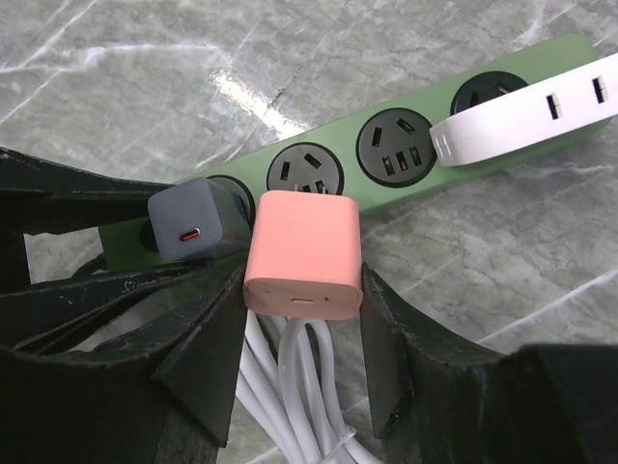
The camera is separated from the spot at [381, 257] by 20.1 centimeters.
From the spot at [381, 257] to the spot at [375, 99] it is 8.5 centimeters.
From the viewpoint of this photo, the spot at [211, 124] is 21.8 centimeters away.
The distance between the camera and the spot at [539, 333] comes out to 18.8 centimeters.
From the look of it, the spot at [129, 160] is 22.5 centimeters from the camera.
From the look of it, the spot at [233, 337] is 11.9 centimeters from the camera.
